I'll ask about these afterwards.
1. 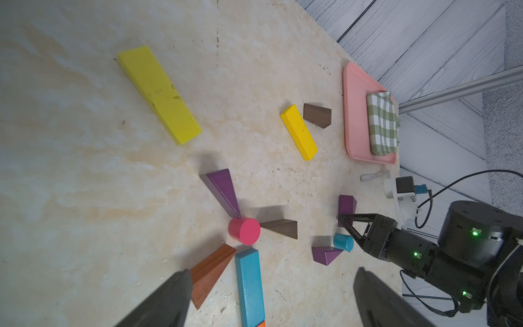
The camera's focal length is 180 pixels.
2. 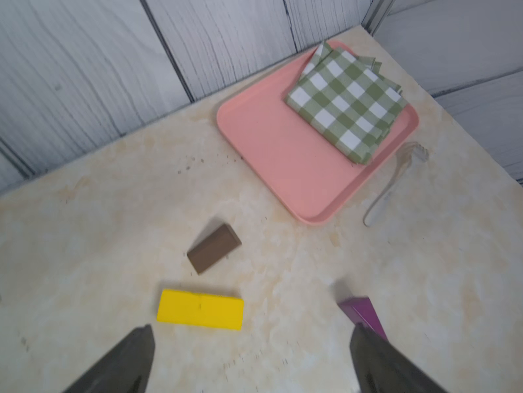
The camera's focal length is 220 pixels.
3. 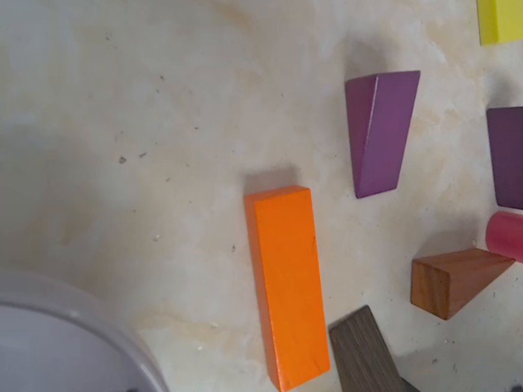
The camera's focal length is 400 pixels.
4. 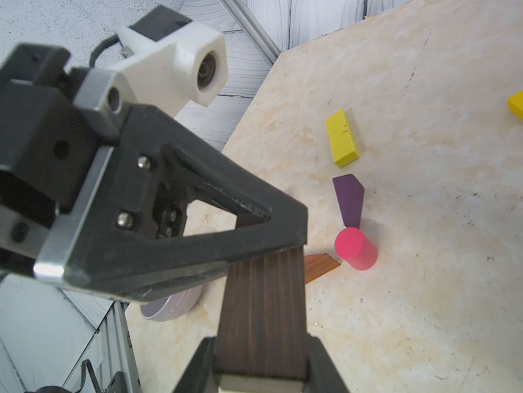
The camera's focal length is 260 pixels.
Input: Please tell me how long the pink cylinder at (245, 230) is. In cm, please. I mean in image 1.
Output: The physical length of the pink cylinder at (245, 230) comes to roughly 4.0 cm.
